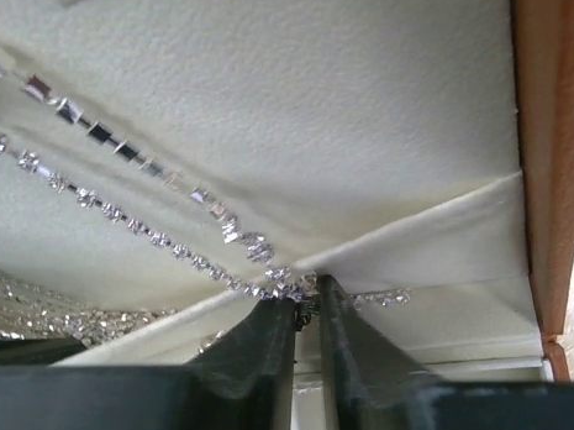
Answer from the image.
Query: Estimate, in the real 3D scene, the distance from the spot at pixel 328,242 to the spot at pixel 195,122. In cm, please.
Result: 5.1 centimeters
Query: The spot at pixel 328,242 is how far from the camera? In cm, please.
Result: 12.7 centimeters
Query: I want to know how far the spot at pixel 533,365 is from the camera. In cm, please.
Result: 15.9 centimeters
